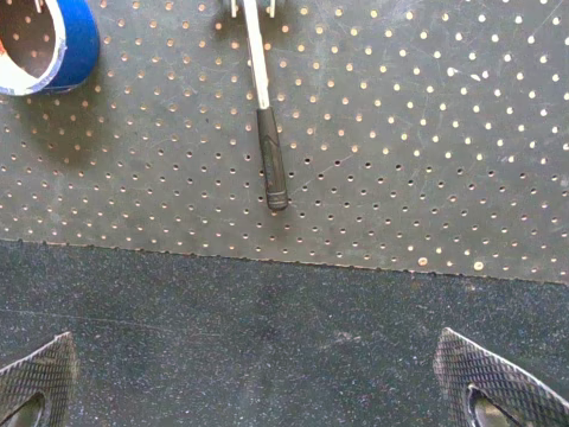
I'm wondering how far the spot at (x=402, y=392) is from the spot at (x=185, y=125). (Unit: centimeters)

26.0 cm

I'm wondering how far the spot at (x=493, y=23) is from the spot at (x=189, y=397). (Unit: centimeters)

33.0 cm

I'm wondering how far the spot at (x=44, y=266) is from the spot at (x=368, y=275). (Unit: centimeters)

30.4 cm

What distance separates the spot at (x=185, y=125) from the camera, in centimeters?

32.4 cm

